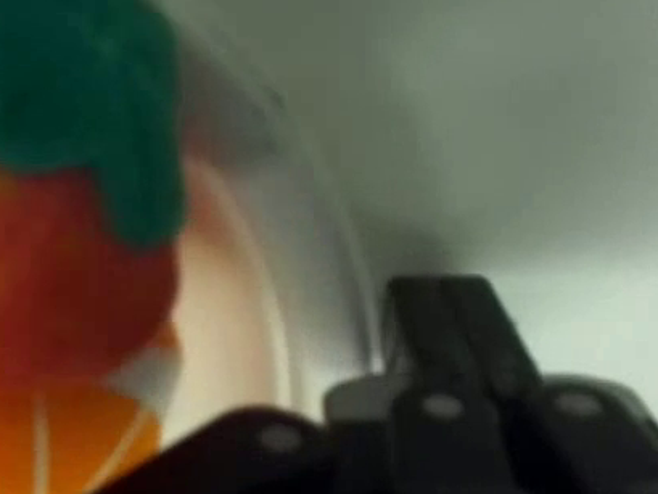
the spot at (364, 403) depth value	0.140 meters
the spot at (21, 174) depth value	0.116 meters
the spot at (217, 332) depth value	0.177 meters
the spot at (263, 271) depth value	0.171 meters
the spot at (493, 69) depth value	0.167 meters
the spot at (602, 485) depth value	0.114 meters
